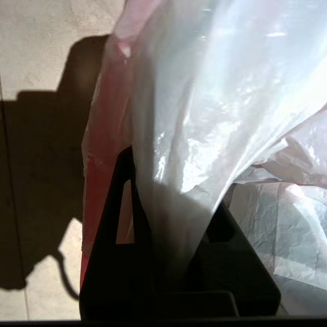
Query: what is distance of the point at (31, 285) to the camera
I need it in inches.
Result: 13.8 inches.
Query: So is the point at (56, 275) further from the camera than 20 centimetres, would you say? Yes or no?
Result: Yes.
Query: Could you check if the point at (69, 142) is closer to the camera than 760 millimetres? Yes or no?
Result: Yes.
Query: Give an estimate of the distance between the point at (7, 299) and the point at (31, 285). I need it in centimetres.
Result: 3.4 centimetres.
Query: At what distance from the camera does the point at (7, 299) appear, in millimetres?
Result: 342 millimetres.
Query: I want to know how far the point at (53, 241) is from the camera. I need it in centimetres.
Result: 35.1 centimetres.
